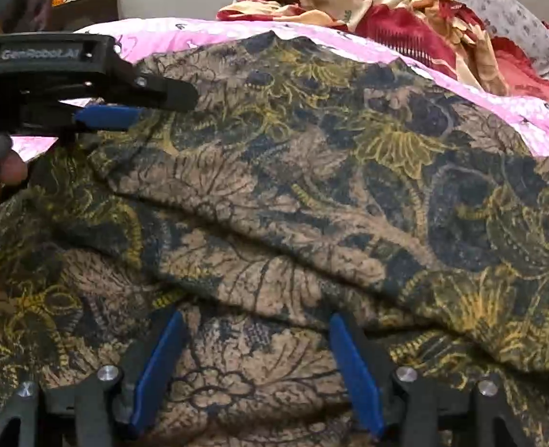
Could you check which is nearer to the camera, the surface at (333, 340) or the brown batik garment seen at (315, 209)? The surface at (333, 340)
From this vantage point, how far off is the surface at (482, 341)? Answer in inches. 4.2 in
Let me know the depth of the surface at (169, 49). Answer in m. 0.279 m
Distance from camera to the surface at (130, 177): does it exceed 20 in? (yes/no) No
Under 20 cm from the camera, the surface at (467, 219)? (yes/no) Yes
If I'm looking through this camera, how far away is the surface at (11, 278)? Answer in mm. 121 mm
